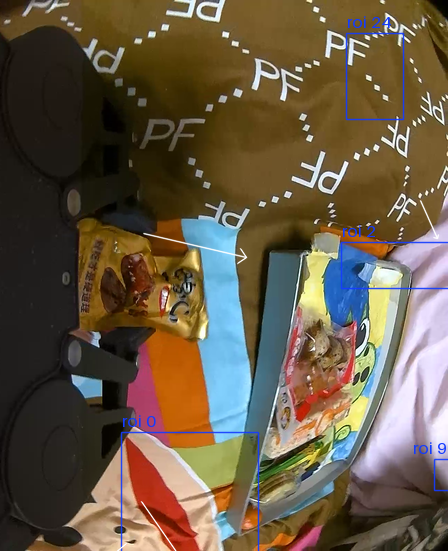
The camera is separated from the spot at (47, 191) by 0.05m.
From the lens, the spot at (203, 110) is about 0.12m away.
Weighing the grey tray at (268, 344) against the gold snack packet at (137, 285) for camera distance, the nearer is the gold snack packet.
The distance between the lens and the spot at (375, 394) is 0.31m.
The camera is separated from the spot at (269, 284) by 0.20m.
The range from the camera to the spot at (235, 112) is 0.12m.
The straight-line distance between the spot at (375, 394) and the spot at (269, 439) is 0.24m.
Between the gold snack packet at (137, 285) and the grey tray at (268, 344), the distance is 0.11m.
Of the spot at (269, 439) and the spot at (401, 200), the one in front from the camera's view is the spot at (401, 200).
